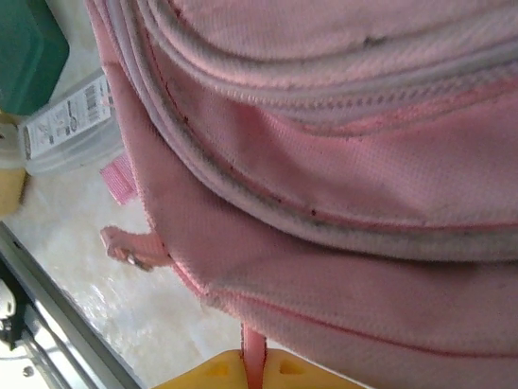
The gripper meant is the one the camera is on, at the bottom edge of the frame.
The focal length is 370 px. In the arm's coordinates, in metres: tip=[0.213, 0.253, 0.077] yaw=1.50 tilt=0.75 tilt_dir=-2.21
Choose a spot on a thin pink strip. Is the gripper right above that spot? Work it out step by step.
Thin pink strip: pixel (253, 344)
Going straight down, the gripper lands at: (355, 310)
Offset right in the image ≈ 0.006 m (as if seen from straight overhead; perspective puts the point's pixel left of the landing spot)
Offset up in the image ≈ 0.010 m (as if seen from straight overhead; perspective puts the point's pixel below the landing spot)
Image right, in the arm's axes = (cos(yaw), sin(yaw)) = (cos(1.50), sin(1.50)) = (0.071, 0.997)
Image up, in the arm's axes = (-sin(yaw), cos(yaw)) = (-0.997, 0.071)
Move = offset right × image right + offset up × image up = 0.006 × (0.071, 0.997) + 0.010 × (-0.997, 0.071) = (-0.010, 0.007) m
Target = tip + move = (0.213, 0.253) + (-0.010, 0.007) = (0.203, 0.260) m
Length of the move = √((-0.010)² + 0.007²) = 0.012 m
Lined up (within 0.02 m)? 0.012 < 0.02, so yes
